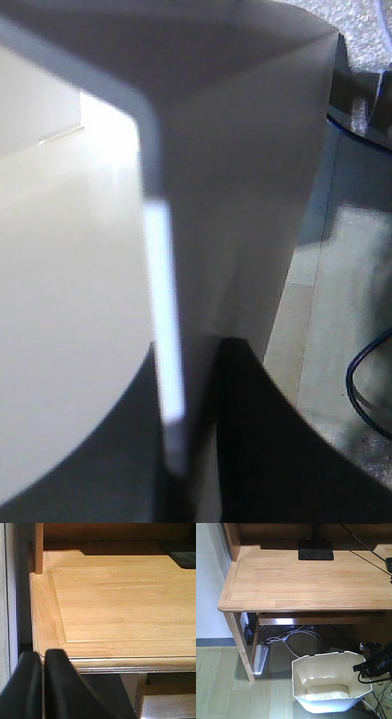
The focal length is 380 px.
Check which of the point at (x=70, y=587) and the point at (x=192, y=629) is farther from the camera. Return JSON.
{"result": "point at (x=70, y=587)"}
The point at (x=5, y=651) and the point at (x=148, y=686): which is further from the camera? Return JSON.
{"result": "point at (x=5, y=651)"}
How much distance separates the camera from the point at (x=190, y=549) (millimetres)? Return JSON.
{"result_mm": 922}
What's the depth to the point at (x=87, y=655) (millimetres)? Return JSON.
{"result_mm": 526}
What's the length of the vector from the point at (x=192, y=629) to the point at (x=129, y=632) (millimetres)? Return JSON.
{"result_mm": 98}
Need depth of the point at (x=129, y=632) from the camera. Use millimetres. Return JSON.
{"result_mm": 587}
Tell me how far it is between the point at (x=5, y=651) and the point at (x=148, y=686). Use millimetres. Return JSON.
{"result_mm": 370}
